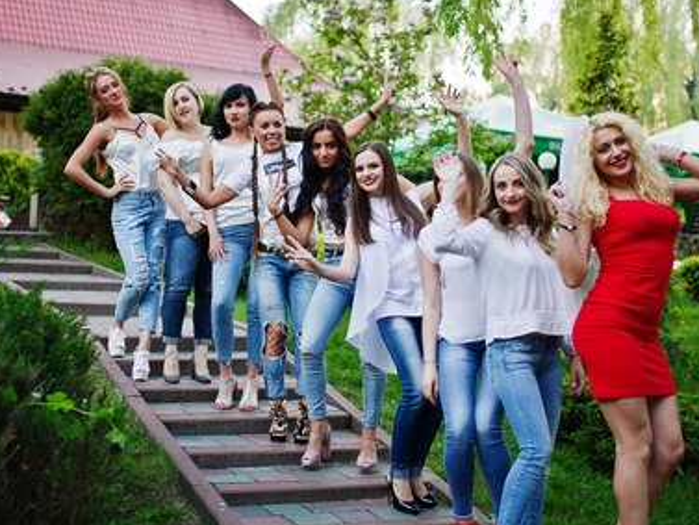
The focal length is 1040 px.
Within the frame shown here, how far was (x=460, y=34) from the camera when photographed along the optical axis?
9341mm

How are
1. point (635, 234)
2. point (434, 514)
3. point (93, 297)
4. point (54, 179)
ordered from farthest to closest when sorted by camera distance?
point (54, 179) → point (93, 297) → point (434, 514) → point (635, 234)

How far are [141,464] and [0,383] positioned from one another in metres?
2.43

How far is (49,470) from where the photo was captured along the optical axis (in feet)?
11.7

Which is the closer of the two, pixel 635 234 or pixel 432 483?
pixel 635 234

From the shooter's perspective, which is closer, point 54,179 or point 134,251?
point 134,251

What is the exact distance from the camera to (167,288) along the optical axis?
7.37 m

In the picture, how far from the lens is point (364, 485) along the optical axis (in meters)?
6.27

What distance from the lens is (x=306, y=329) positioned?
20.0 feet

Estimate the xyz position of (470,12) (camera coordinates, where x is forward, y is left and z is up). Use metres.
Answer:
(9.26, -1.07, 2.22)

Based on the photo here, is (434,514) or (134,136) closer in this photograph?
(434,514)

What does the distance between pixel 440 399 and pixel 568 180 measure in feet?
4.42

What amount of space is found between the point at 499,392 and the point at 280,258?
1.97 m

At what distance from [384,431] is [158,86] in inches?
321

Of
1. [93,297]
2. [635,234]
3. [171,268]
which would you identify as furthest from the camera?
[93,297]

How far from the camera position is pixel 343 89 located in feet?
39.2

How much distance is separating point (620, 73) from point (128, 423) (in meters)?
4.66

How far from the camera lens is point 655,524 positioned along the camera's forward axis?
20.3 ft

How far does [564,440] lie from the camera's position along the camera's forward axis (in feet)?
25.1

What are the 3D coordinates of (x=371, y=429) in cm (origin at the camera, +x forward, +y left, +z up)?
(638, -14, -102)

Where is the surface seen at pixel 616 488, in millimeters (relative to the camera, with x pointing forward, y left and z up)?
(4605, -1175, -996)

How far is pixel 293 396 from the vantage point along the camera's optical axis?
26.3ft

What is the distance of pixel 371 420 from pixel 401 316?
87cm
